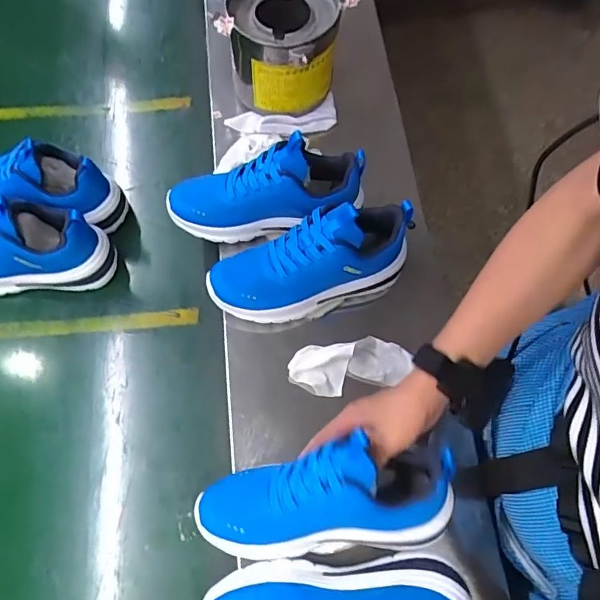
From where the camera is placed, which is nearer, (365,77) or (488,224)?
(365,77)

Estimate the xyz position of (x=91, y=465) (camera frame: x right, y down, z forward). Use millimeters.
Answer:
(-236, 187, 503)

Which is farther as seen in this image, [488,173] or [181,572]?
[488,173]

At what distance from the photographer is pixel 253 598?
370mm

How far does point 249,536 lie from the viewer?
0.391 metres

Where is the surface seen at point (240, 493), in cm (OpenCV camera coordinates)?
(-5.6, 18.0, 41.4)

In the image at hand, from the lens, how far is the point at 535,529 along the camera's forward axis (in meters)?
0.402

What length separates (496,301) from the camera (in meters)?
0.372

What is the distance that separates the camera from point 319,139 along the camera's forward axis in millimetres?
689

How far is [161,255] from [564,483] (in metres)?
0.520

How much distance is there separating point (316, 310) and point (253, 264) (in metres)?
0.093

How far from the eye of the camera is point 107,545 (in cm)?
46.8

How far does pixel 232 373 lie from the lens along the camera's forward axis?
1.750 feet

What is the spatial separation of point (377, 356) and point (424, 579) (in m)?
0.240

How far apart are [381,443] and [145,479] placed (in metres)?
0.272

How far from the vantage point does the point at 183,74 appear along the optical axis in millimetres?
742

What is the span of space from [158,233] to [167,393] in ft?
0.745

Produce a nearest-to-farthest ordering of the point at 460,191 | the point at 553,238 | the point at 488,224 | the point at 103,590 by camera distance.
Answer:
the point at 553,238 → the point at 103,590 → the point at 460,191 → the point at 488,224

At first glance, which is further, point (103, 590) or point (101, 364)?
point (101, 364)

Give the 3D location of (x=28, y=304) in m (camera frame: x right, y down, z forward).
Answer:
(-0.343, 0.008, 0.584)

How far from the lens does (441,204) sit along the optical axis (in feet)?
5.266

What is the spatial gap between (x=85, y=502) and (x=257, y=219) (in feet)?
1.236

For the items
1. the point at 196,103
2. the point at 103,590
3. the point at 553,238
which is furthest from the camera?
the point at 196,103
